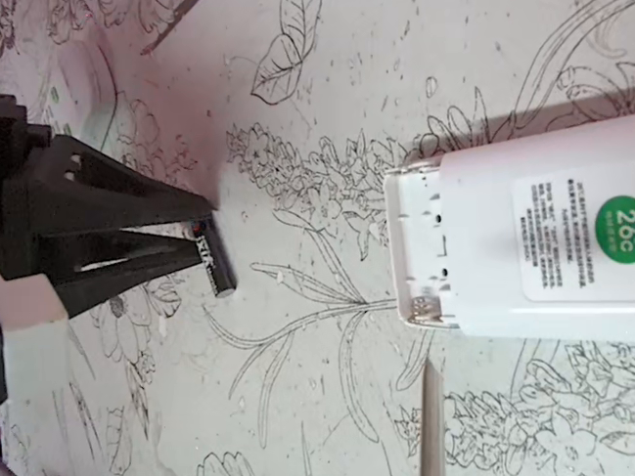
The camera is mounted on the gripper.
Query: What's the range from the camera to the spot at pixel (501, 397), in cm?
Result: It's roughly 21.2 centimeters from the lens.
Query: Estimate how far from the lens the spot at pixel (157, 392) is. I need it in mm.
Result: Looks like 429 millimeters.
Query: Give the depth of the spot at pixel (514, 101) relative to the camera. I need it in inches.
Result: 7.7 inches.
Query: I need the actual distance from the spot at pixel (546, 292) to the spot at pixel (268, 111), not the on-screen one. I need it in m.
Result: Estimated: 0.167 meters.
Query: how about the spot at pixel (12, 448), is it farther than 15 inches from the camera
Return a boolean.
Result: true
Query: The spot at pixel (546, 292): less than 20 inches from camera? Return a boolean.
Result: true
